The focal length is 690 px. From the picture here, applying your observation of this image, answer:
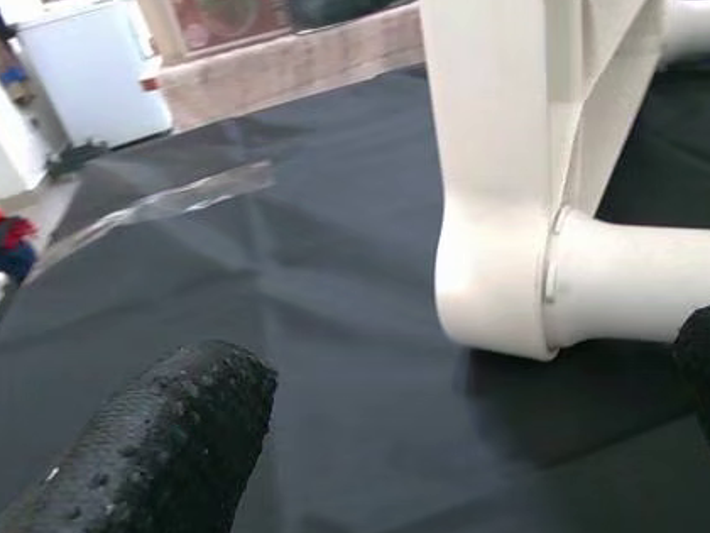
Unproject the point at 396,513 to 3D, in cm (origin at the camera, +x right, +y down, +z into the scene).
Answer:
(1.2, 6.9, 18.8)

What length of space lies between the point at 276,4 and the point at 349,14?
11.1cm

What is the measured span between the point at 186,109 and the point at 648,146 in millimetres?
860

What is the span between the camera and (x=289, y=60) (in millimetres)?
1088

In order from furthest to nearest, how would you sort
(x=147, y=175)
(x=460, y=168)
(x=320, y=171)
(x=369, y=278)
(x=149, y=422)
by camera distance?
(x=147, y=175) > (x=320, y=171) > (x=369, y=278) > (x=460, y=168) > (x=149, y=422)

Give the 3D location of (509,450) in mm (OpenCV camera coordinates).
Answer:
(46, 55, 196)

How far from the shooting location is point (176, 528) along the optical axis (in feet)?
0.230

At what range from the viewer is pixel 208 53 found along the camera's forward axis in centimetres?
110.0

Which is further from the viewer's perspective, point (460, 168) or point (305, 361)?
point (305, 361)

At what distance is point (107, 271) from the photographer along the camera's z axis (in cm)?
40.7

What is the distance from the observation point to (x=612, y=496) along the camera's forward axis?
17.2 cm

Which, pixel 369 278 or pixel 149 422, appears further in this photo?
pixel 369 278

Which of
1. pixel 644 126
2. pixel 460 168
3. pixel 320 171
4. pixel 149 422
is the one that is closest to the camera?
pixel 149 422

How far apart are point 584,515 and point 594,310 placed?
0.189 feet

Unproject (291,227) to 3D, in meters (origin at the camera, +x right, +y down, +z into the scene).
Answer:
(-0.035, -0.021, 0.391)

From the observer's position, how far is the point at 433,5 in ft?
0.506

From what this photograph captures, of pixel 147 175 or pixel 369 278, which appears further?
pixel 147 175

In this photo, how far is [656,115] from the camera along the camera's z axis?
0.399 m

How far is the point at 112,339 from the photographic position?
330mm

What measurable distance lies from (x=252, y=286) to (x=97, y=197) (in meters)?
0.265

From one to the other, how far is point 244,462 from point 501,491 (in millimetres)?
114

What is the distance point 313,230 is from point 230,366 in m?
0.289

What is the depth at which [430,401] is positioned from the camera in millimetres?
226
